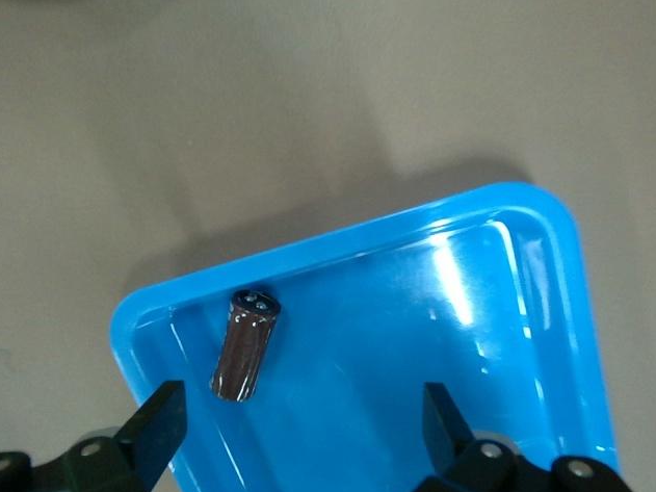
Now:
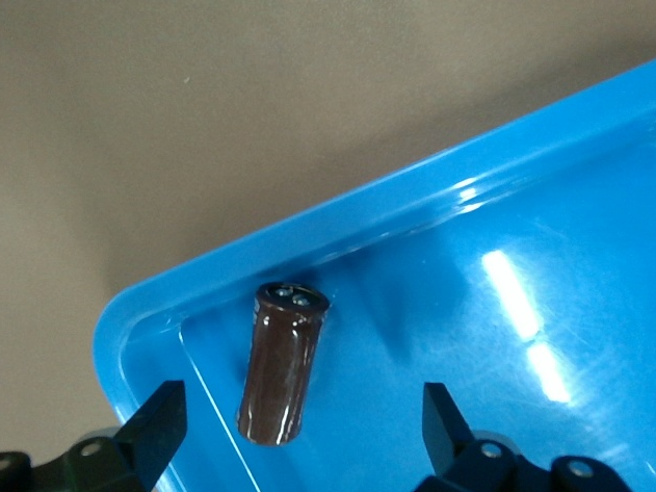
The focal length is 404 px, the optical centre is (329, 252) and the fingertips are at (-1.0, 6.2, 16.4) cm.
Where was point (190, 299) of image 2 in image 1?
[185, 300]
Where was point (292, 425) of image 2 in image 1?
[249, 389]
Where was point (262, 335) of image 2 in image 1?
[234, 328]
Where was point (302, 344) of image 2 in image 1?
[260, 336]
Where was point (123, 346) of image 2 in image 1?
[132, 330]
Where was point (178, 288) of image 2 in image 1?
[176, 292]
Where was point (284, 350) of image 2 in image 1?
[247, 339]
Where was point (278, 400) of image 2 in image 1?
[240, 371]
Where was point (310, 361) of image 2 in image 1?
[265, 347]
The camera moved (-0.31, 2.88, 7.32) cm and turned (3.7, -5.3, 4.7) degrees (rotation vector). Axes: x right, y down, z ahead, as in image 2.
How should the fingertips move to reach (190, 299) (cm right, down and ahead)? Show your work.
Match in image 1: (185, 300)
Lens distortion: small
Corrected for the turn = (185, 300) rotated by (-3.7, 5.3, -4.7) degrees = (230, 335)
Disparity in x = 230 - 190 = 40 px
Pixels from centre = 230 - 329 = -99 px
Depth = (focal length * move right - pixels from centre * move ahead) / disparity = (404 * (-0.31) - (-99) * 7.32) / 40 = (-125.24 - (-724.68)) / 40 = 599.44 / 40 = 15.0 cm
Right of the camera = (x - centre x) * depth / focal length = (190 - 329) * 15.0 / 404 = -5.2 cm
Down from the camera = (y - centre y) * depth / focal length = (299 - 252) * 15.0 / 404 = 1.7 cm
From the fingertips = (right, down, depth) - fingertips = (-5.2, 1.7, 15.0) - (-1.0, 6.2, 16.4) = (-4.2, -4.5, -1.4) cm
Is that point where the fingertips would close? no
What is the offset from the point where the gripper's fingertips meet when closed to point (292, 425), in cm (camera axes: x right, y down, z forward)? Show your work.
Match in image 1: (249, 389)
Lens distortion: small
Corrected for the turn = (249, 389) rotated by (-3.7, 5.3, -4.7) degrees = (298, 421)
Disparity in x = 298 - 292 = 6 px, too small to triangulate
Depth: about 16.0 cm
Right of the camera = (x - centre x) * depth / focal length = (292 - 329) * 16.0 / 404 = -1.5 cm
Down from the camera = (y - centre y) * depth / focal length = (425 - 252) * 16.0 / 404 = 6.9 cm
From the fingertips = (right, down, depth) - fingertips = (-1.5, 6.9, 16.0) - (-1.0, 6.2, 16.4) = (-0.5, 0.7, -0.4) cm
Is that point where the fingertips would close? yes
